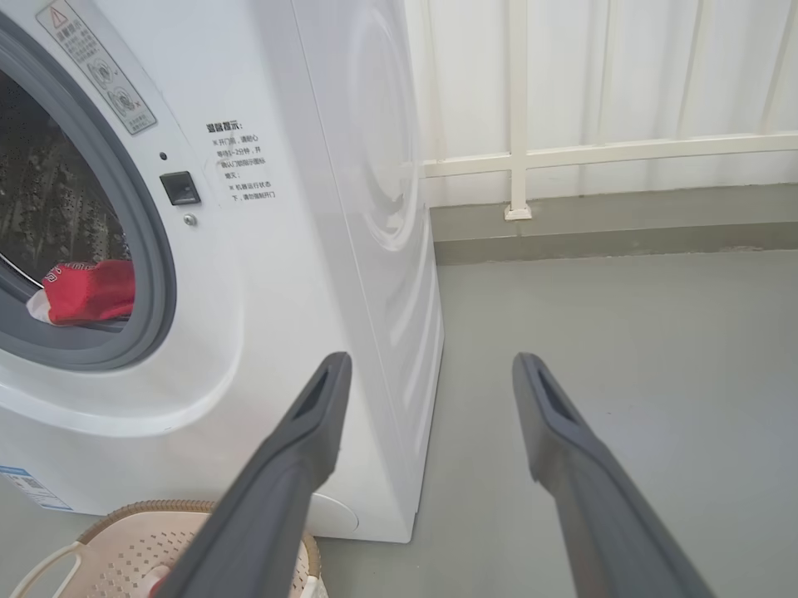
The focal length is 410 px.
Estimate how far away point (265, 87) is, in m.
0.212
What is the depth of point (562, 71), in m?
0.918
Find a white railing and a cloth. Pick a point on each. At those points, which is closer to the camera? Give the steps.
White railing: pixel (524, 159), depth ≈ 95.4 cm
Cloth: pixel (84, 296), depth ≈ 41.7 cm
Compare the depths: 41.7 < 95.4
Closer: cloth
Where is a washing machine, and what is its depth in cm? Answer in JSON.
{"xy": [173, 135], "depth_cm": 25.0}
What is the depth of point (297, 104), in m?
0.233
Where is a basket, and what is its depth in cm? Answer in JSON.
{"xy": [140, 538], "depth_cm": 44.3}
